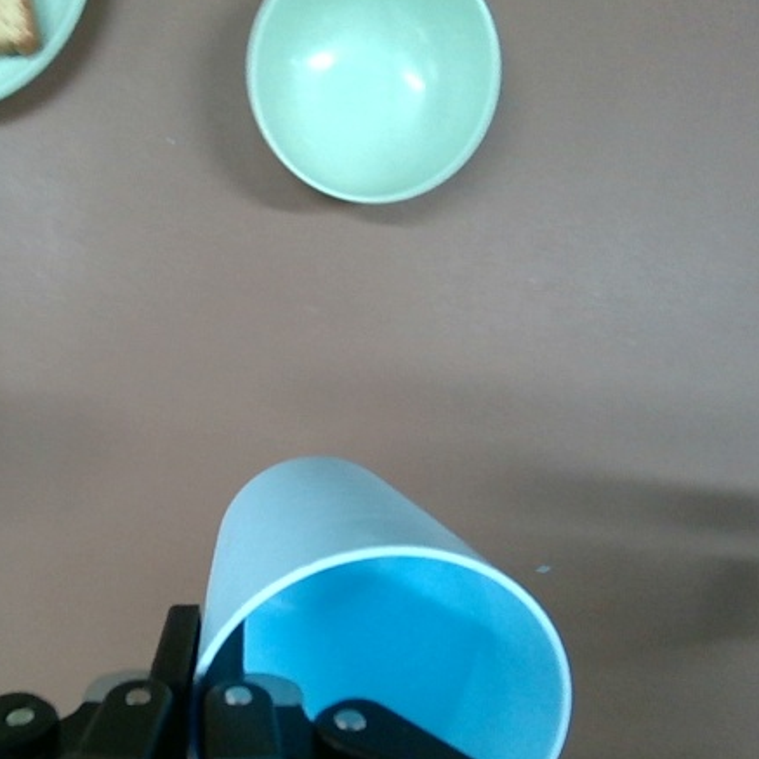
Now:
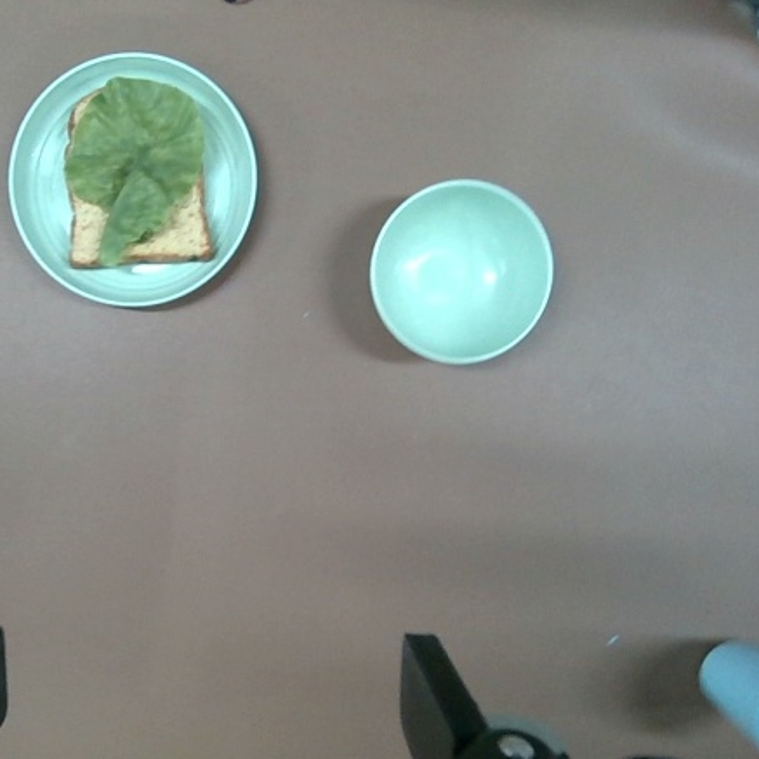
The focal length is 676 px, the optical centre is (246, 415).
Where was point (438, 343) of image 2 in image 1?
[343, 177]
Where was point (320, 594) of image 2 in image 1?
[189, 510]
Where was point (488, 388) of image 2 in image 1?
[409, 246]
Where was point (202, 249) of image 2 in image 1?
[21, 34]
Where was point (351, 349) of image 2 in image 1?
[231, 189]
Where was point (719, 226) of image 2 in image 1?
[721, 34]
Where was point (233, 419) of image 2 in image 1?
[74, 280]
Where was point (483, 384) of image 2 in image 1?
[403, 241]
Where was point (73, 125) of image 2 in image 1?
out of view
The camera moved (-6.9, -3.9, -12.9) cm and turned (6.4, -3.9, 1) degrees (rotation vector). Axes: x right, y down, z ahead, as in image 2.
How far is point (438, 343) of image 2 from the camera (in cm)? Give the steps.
Same point in image 1: (343, 177)
Lens distortion: small
With the camera's turn undone = (343, 177) rotated by (-6.4, 3.9, -1) degrees = (383, 255)
Disparity in y = 255 − 343 = -88 px
Pixels from centre = 255 − 415 = -160 px
Depth = (focal length × move down − pixels from centre × move ahead) / disparity = (676 × (-3.9) − (-160) × (-12.9)) / (-88) = (-2636.4 − 2064) / (-88) = -4700.4 / (-88) = 53.4 cm
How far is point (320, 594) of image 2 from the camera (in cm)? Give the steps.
Same point in image 1: (189, 510)
Lens distortion: small
With the camera's turn undone = (189, 510) rotated by (-6.4, 3.9, -1) degrees = (237, 589)
Disparity in x = 237 − 320 = -83 px
Pixels from centre = 237 − 246 = -9 px
Depth = (focal length × move right − pixels from centre × move ahead) / disparity = (676 × (-6.9) − (-9) × (-12.9)) / (-83) = (-4664.4 − 116.1) / (-83) = -4780.5 / (-83) = 57.6 cm
